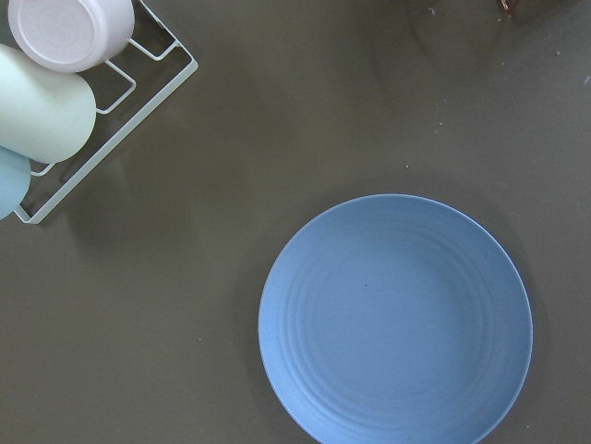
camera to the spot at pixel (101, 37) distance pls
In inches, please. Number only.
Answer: 10.9
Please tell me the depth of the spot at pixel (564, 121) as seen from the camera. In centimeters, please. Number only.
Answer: 37.9
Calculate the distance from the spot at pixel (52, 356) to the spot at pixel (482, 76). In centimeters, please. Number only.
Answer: 48.4
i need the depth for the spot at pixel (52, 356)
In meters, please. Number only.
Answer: 0.417
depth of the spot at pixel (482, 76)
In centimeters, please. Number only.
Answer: 38.9
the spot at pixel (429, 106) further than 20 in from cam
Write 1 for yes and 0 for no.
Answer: 0
